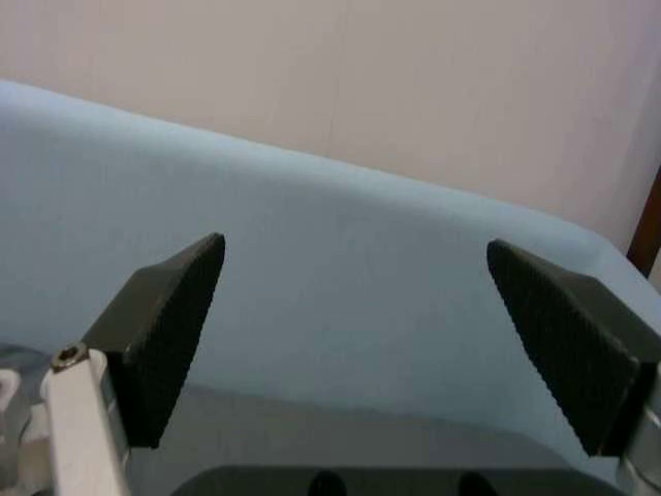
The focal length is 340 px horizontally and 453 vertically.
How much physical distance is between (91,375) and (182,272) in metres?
0.03

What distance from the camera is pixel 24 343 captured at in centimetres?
35.2

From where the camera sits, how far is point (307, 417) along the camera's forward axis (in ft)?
1.24

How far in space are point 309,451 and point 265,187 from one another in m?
0.21

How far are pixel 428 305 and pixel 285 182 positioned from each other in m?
0.18

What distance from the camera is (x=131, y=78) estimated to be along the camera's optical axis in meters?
0.42

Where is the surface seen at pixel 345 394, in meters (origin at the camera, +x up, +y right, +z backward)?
(-0.124, 0.021, -0.381)

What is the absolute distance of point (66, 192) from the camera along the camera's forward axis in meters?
0.32

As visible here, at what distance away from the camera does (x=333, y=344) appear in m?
0.36

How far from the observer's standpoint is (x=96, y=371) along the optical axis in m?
0.07

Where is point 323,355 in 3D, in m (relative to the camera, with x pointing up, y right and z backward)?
(-0.087, -0.004, -0.368)

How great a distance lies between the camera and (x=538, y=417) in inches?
15.64

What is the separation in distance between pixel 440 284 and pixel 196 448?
0.29 m

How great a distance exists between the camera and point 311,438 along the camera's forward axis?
36.7 centimetres

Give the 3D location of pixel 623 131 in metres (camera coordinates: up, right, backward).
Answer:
(0.124, 0.415, -0.462)

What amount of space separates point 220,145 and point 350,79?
0.627 feet

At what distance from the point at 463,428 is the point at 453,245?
0.577ft

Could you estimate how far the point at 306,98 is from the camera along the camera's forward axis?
1.416 feet
